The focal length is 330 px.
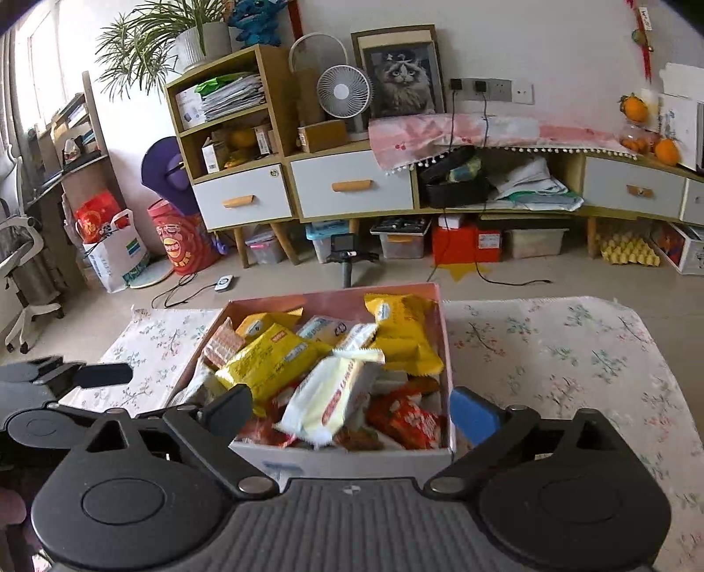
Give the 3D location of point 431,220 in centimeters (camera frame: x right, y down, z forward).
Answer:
(25.0, -29.1, 100.5)

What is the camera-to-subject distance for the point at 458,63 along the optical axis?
838 mm

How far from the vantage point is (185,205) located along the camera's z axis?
43.78 inches

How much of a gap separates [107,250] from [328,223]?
1.10m

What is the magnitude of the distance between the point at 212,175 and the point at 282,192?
0.27m

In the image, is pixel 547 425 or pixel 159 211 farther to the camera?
pixel 159 211

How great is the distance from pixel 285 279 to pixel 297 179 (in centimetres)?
35.8

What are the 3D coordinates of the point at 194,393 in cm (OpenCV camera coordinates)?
(-13.7, 7.1, 25.1)

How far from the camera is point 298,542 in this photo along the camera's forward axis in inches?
1.61

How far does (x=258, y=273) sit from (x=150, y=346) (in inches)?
32.25

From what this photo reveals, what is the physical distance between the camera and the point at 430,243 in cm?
109.8

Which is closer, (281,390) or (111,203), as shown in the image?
(281,390)

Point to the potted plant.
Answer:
(175, 42)

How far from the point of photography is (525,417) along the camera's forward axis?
84 mm

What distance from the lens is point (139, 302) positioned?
1.23 metres

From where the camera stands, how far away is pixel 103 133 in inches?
46.22

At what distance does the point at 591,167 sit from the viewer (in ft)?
2.36

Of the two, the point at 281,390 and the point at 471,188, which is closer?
the point at 281,390
